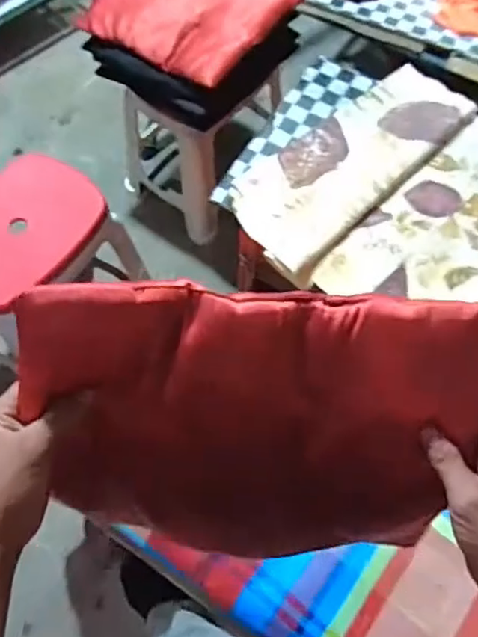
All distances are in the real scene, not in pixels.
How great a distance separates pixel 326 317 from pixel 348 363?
0.038 meters

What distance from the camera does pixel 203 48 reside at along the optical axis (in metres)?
1.139

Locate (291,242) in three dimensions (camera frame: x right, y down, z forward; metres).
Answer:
(0.092, -0.135, 1.051)

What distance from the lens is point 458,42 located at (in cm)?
136.8

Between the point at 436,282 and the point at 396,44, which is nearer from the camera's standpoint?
the point at 436,282

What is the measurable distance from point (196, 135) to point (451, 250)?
63.5 cm

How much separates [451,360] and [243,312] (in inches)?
6.04

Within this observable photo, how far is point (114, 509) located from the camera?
1.703ft

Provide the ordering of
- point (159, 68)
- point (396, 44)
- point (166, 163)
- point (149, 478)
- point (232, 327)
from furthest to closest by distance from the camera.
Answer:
point (166, 163) → point (396, 44) → point (159, 68) → point (149, 478) → point (232, 327)

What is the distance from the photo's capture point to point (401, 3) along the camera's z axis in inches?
56.76

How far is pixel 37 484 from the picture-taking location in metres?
0.429

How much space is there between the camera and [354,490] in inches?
19.85

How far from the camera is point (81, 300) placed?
40.5 centimetres

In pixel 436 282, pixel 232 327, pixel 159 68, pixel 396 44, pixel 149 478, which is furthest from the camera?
pixel 396 44

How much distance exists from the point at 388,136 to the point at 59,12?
1325 mm

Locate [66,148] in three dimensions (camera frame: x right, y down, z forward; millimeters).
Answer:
(-501, -495, 1704)

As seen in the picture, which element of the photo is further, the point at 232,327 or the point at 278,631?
the point at 278,631

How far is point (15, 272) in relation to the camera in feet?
3.663

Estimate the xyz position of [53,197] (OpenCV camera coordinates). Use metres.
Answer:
(-0.363, -0.239, 1.155)

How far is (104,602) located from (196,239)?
2.747ft

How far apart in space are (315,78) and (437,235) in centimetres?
42.4

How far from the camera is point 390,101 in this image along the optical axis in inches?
45.95

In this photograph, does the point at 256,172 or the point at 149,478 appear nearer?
the point at 149,478
